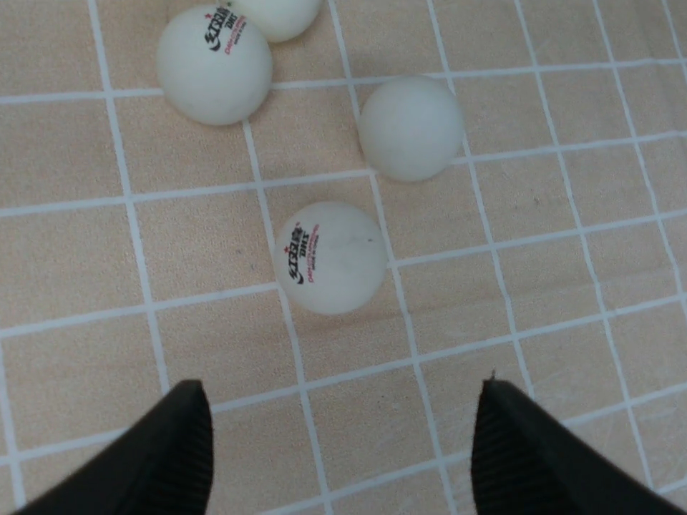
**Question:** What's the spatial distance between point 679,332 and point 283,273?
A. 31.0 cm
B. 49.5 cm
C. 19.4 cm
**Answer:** C.

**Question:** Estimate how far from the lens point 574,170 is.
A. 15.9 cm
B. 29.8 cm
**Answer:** B.

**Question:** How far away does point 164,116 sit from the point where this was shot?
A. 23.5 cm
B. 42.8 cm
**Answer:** A.

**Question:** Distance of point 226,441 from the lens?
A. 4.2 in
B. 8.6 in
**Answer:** B.

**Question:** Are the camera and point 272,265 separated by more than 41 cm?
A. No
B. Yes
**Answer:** A.

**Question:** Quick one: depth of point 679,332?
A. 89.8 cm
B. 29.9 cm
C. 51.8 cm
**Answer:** B.

